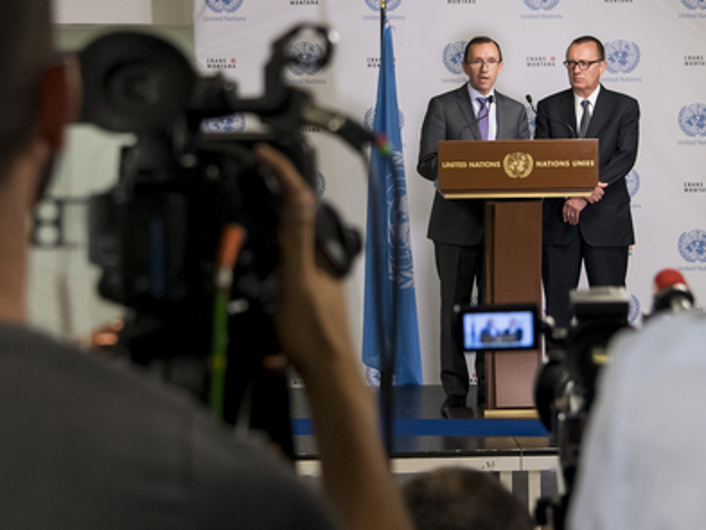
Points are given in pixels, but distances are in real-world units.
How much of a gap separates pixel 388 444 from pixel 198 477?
16.1 inches

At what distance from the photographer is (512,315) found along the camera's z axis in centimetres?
180

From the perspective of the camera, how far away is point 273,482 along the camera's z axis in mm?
745

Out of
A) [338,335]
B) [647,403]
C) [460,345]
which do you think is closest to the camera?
[647,403]

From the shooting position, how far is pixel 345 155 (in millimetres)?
7494

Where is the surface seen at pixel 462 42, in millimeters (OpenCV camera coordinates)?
(605, -1227, 7356)

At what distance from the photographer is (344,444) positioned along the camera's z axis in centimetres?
93

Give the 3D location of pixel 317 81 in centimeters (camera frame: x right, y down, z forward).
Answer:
(-19, -99, 724)

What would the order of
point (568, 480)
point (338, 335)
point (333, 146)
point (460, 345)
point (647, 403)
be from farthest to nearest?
point (333, 146)
point (460, 345)
point (568, 480)
point (338, 335)
point (647, 403)

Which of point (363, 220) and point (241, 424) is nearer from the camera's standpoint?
point (241, 424)

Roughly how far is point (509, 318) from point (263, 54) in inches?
226

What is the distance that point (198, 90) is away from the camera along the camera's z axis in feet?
3.61

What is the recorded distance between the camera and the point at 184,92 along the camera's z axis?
1.09 meters

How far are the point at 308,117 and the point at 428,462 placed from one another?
3713 millimetres

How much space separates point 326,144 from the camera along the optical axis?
7256 mm

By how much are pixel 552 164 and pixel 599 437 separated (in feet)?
14.9

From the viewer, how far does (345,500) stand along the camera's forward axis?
92 cm

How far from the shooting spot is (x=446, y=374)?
6.26 m

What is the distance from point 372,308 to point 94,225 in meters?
6.46

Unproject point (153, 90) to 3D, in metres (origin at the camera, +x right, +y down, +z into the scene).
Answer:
(-0.16, -0.14, 1.09)

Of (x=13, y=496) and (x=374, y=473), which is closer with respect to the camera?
(x=13, y=496)

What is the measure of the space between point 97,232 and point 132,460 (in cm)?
41
